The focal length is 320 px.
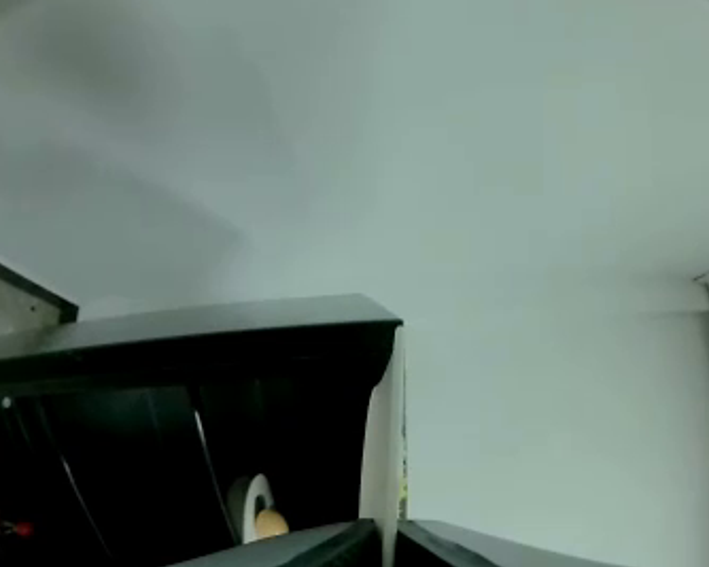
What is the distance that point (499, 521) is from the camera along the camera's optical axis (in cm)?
77.7

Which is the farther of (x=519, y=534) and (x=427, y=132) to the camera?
(x=519, y=534)

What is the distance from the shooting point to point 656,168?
0.576 m

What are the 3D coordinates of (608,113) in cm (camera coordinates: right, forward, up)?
(45.1, 48.7, 34.3)

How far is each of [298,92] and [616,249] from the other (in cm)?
105.2

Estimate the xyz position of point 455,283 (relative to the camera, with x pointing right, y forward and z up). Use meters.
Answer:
(0.333, 1.046, 0.007)

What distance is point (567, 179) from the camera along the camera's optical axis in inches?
25.75

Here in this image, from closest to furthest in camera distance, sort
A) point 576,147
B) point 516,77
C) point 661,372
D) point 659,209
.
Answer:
point 516,77
point 576,147
point 659,209
point 661,372

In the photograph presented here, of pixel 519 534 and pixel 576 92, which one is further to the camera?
pixel 519 534

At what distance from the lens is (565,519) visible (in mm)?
759

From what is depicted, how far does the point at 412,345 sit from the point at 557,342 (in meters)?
0.541

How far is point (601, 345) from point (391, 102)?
112.6 cm

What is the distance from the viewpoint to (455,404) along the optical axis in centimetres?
93.5

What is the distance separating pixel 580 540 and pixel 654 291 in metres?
1.070

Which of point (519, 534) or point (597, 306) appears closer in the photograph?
point (519, 534)

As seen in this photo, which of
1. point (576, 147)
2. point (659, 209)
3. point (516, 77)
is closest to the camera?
point (516, 77)

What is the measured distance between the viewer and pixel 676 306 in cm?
105.6

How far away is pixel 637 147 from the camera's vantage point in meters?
0.539

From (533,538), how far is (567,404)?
486 mm

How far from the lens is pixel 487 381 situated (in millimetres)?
962

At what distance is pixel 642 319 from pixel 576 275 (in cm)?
40.8

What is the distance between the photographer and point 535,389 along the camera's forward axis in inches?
37.38

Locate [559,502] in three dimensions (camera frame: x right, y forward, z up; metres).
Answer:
(0.697, 0.787, -0.709)
